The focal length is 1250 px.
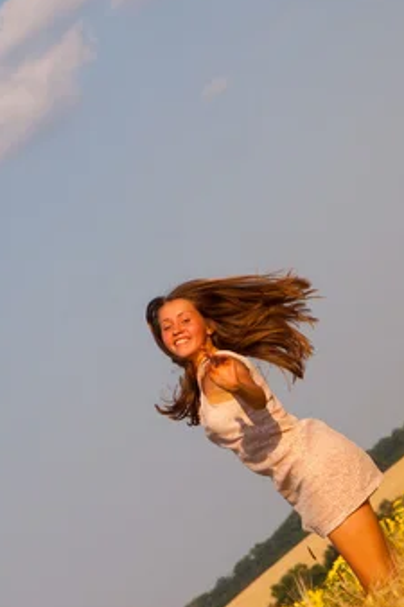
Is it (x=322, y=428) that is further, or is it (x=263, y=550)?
(x=263, y=550)

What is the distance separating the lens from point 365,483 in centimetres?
690

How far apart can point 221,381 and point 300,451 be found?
0.66 m

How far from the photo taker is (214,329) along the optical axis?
7.55 meters

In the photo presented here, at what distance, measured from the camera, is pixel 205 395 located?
281 inches

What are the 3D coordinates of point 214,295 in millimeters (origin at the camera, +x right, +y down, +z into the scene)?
(77, -48, 7653)

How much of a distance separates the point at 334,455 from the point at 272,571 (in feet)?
164

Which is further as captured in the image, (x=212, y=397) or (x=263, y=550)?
(x=263, y=550)

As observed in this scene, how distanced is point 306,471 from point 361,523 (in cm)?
41

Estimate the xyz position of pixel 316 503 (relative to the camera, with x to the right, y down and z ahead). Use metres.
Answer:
(0.63, 1.09, 6.78)

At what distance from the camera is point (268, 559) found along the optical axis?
206 ft

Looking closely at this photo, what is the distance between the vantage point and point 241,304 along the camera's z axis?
301 inches

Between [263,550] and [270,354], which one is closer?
[270,354]

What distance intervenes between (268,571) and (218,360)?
5139cm

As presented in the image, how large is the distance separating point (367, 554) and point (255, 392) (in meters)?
1.07

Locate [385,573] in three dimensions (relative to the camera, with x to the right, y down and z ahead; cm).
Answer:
(96, 141, 650)

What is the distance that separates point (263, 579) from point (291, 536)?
322 inches

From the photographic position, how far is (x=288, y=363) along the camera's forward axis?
756 cm

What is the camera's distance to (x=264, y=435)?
22.8 feet

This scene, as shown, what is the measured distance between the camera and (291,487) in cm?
704

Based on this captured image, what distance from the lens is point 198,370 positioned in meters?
7.25
